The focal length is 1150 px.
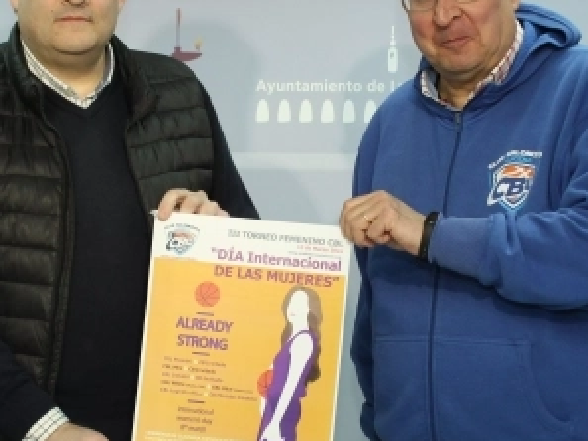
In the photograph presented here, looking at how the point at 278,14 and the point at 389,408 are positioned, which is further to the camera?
the point at 278,14

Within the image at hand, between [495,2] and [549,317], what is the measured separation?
1.81ft

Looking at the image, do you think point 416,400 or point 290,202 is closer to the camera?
point 416,400

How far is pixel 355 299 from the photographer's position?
10.8 ft

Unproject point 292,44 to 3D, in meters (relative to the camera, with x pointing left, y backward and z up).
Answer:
(0.01, -3.22, 0.49)

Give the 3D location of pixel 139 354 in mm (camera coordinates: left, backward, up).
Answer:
(294, -2181, -256)

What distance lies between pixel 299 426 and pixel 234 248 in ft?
1.17

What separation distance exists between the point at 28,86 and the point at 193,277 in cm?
47

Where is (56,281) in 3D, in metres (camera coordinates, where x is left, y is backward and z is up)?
(0.44, -2.09, -0.11)

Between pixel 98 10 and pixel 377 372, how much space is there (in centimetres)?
85

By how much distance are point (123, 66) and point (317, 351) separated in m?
0.68

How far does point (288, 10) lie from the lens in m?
3.21

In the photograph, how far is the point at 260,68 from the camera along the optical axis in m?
3.23

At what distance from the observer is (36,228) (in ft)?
6.86

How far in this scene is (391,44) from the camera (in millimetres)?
3205

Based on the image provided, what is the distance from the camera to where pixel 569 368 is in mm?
1955

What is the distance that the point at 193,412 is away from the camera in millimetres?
2145

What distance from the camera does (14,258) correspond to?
6.86 feet

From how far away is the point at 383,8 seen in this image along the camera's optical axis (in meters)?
3.20

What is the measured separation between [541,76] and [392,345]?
0.54m
